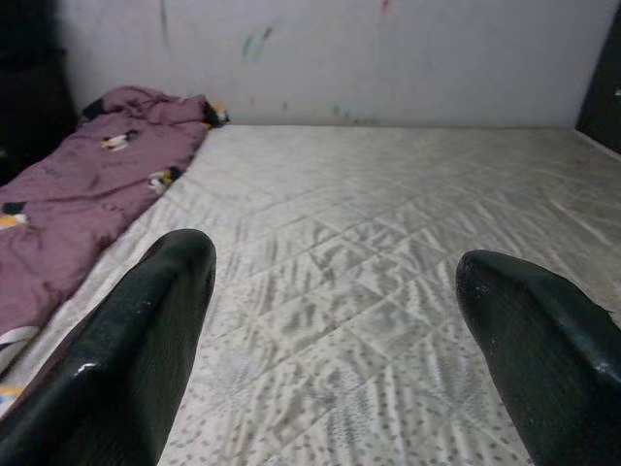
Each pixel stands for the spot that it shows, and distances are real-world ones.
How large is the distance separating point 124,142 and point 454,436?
3.703 ft

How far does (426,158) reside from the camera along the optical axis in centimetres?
114.0

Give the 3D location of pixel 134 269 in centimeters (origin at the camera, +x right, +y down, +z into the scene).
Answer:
(-3.6, 0.7, 7.8)

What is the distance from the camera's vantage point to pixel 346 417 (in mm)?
469

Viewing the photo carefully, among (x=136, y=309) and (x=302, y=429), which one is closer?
(x=136, y=309)

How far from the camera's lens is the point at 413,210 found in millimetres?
890

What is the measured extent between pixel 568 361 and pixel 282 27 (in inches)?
54.88

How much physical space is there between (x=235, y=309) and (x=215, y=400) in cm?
16.2

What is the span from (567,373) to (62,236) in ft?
2.852

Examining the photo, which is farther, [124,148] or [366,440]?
[124,148]

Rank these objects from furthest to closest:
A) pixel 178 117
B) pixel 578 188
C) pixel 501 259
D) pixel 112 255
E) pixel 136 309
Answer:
pixel 178 117
pixel 578 188
pixel 112 255
pixel 501 259
pixel 136 309

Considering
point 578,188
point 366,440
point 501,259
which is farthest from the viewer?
point 578,188

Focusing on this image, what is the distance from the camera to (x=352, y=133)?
1.320 m

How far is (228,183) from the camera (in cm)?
101.0

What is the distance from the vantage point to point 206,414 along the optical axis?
47.7cm

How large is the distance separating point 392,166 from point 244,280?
596mm

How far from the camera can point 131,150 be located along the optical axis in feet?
3.638

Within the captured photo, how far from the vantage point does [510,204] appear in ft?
2.989

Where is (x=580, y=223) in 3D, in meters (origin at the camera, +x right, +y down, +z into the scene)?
(0.579, -0.022, 0.842)

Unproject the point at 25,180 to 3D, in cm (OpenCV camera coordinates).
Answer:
(-71.7, -13.5, 97.6)

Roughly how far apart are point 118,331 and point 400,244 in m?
0.743

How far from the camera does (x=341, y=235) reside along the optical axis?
80.2 cm
